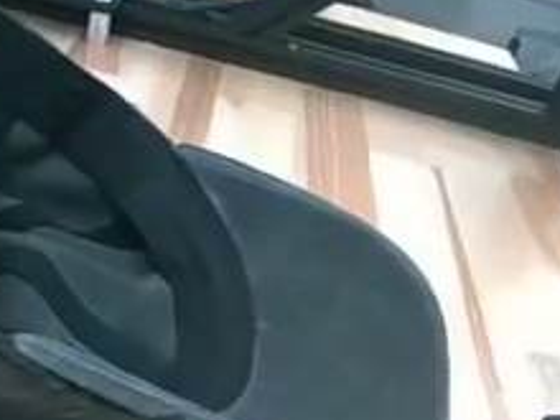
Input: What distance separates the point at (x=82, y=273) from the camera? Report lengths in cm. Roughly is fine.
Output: 29 centimeters
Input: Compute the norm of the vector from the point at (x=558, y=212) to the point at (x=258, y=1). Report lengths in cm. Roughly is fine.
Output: 22 centimeters
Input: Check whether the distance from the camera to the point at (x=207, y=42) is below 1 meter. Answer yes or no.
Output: yes
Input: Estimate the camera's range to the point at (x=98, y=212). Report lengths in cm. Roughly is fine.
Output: 33 centimeters
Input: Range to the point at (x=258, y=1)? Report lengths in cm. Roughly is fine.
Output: 52 centimeters
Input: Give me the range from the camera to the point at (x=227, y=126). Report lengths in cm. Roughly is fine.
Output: 46 centimeters
